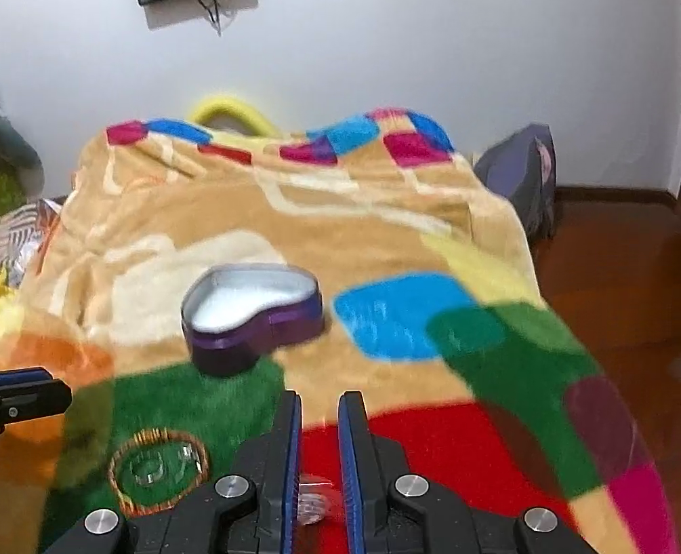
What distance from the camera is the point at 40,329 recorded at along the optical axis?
280 mm

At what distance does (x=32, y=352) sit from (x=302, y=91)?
1381mm

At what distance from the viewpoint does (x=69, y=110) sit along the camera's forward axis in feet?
4.516

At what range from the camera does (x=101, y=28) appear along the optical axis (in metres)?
1.200

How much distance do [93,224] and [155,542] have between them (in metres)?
0.669

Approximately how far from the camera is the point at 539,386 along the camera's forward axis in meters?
0.240

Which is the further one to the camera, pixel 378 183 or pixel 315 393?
pixel 378 183

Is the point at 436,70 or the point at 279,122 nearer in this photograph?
the point at 436,70

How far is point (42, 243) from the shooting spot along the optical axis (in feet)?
2.189

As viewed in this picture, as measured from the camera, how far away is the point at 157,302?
35.0 cm

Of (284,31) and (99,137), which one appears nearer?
(99,137)

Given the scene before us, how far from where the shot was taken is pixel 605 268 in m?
1.294

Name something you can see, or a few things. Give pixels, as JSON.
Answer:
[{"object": "clear trinket", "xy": [312, 500]}]

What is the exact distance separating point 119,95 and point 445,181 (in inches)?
53.80

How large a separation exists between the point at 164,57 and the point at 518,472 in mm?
1631

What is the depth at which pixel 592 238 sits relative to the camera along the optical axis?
4.752 ft

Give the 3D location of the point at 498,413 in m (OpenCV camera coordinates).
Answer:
(0.091, 0.077, 0.219)

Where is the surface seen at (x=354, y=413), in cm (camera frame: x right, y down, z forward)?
(0.4, 3.5, 10.4)
